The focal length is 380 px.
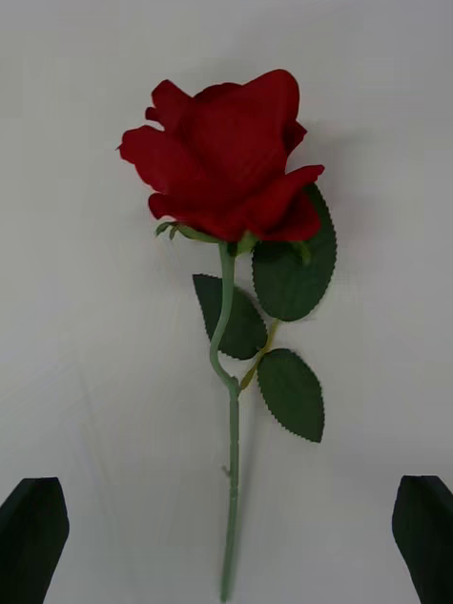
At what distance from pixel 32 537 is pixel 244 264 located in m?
0.16

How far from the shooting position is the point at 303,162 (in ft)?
0.63

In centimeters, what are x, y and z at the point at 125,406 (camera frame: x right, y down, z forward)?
(-7.1, 7.4, 26.2)

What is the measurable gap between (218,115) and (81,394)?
0.22 metres

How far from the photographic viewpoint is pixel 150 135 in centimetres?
15.1

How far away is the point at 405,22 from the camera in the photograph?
0.546ft

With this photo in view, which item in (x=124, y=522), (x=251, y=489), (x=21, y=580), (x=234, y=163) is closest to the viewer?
(x=21, y=580)

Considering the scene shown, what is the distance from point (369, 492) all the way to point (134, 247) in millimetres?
200

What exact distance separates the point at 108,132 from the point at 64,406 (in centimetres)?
20.1

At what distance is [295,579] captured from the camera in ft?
0.78

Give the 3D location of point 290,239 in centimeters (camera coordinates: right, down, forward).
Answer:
(2.8, -2.8, 16.7)

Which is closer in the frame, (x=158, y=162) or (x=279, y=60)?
(x=158, y=162)

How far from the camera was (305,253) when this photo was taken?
7.27 inches

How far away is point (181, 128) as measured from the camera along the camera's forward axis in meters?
0.14

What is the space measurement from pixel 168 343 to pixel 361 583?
0.603 ft

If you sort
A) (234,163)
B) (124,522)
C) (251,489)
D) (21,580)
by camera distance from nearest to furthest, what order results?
(21,580) < (234,163) < (251,489) < (124,522)

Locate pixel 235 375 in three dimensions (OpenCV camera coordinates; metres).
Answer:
(0.005, 0.044, 0.226)

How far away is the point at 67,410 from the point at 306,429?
18.2 centimetres

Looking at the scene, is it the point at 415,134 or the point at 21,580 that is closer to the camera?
the point at 21,580

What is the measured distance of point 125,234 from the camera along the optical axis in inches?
9.39

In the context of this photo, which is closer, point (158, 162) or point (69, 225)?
point (158, 162)

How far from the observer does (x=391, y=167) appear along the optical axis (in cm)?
17.8

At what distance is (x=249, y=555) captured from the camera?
9.68 inches
